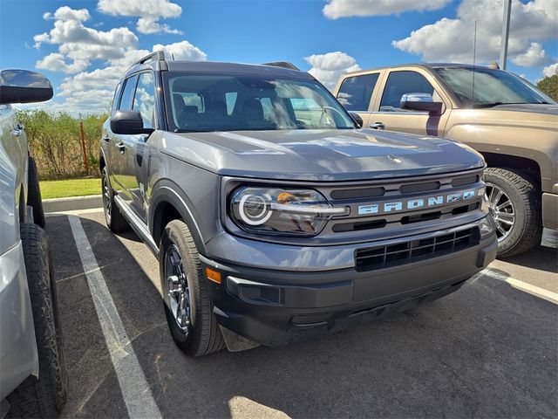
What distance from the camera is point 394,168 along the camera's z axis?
2.03 meters

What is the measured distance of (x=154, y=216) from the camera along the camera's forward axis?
9.07 ft

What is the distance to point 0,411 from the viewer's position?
59.2 inches

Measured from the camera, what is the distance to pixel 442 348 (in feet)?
8.70

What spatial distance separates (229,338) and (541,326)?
2.28 m

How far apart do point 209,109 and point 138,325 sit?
1.66m

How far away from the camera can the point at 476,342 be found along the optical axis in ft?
8.93

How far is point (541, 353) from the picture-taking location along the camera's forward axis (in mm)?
2611

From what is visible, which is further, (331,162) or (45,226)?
(45,226)

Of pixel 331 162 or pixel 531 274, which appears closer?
pixel 331 162

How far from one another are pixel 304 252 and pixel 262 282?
232 mm

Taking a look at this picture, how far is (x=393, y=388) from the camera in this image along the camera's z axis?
2.27m

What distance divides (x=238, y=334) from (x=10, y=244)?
42.9 inches

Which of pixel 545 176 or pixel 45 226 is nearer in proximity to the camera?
pixel 545 176

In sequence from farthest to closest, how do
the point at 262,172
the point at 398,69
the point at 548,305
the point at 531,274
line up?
the point at 398,69
the point at 531,274
the point at 548,305
the point at 262,172

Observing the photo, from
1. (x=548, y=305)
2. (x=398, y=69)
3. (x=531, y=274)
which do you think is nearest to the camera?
(x=548, y=305)

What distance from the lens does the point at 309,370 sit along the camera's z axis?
2.42 m

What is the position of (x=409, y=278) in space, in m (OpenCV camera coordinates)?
(0.65, 0.35, 2.02)

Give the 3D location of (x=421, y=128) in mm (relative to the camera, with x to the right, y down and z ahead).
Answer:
(1697, -960, 4820)

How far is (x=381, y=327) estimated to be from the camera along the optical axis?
2896 mm

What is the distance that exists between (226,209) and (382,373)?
4.53ft

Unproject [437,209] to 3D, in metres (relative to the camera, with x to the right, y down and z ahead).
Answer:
(0.86, 0.00, 2.20)

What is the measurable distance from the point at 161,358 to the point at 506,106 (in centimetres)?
425
